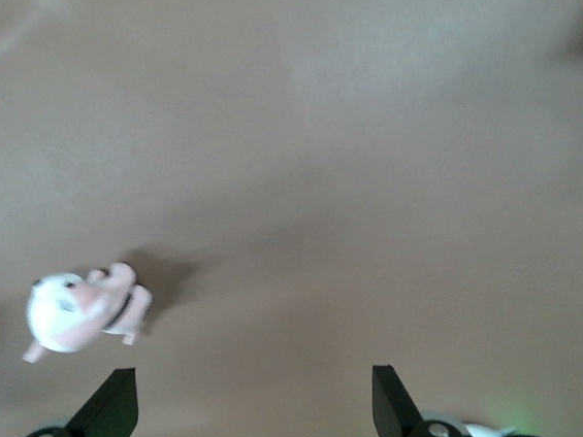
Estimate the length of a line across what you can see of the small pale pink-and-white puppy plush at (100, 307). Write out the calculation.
Physical size: about 18.6 cm
Opposite edges: (28, 321), (150, 298)
Size in the image = sqrt((150 - 28)^2 + (321 - 298)^2) = 124 px
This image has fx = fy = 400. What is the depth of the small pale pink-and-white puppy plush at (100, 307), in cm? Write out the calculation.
Depth = focal length * physical size / size in the image = 400 * 18.6 / 124 = 60.0 cm
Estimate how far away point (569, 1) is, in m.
0.49
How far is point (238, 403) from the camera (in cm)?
75.0
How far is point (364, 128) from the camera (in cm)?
57.0
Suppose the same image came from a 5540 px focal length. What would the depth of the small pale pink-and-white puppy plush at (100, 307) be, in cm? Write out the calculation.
Depth = focal length * physical size / size in the image = 5540 * 18.6 / 124 = 831.0 cm
